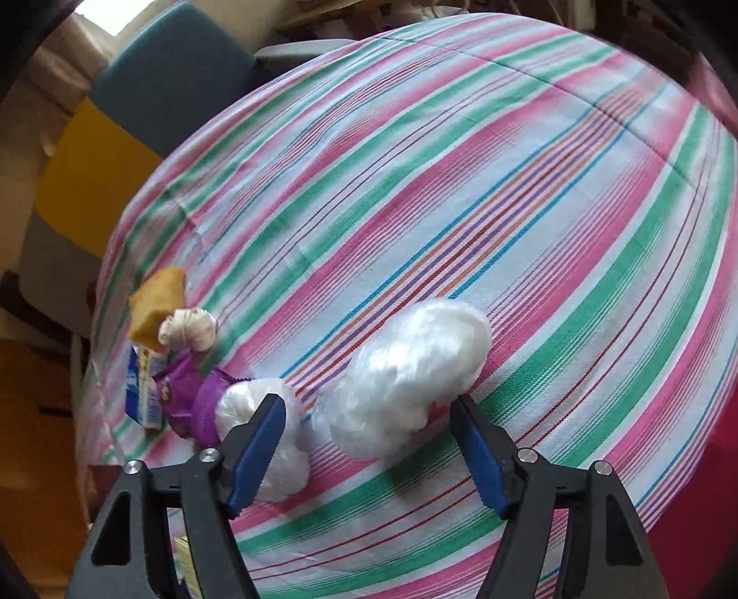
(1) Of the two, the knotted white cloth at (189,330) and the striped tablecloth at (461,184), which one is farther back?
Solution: knotted white cloth
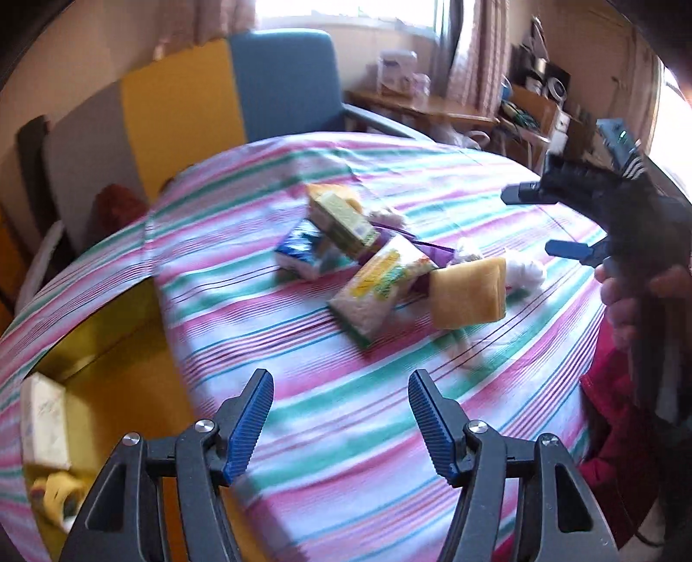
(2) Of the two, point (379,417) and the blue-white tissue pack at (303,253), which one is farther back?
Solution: blue-white tissue pack at (303,253)
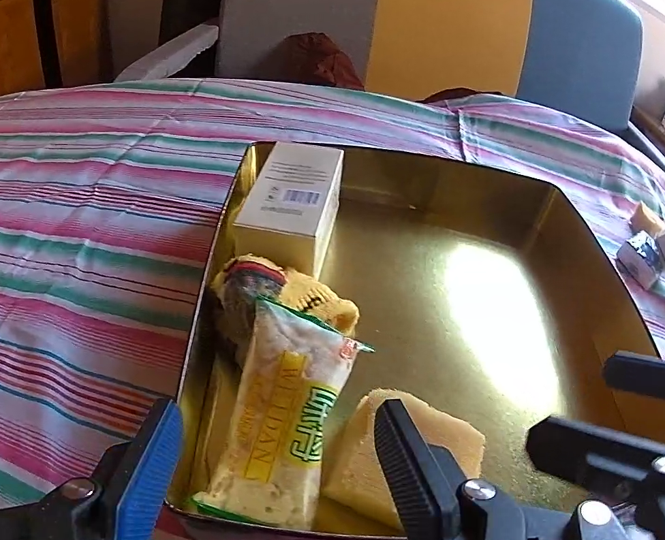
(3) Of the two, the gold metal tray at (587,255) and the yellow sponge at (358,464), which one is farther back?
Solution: gold metal tray
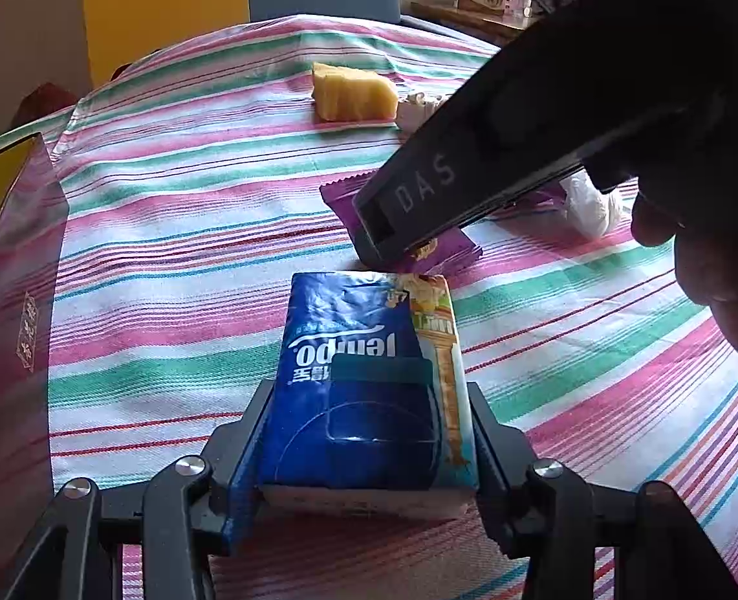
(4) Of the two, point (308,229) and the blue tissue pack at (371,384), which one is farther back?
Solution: point (308,229)
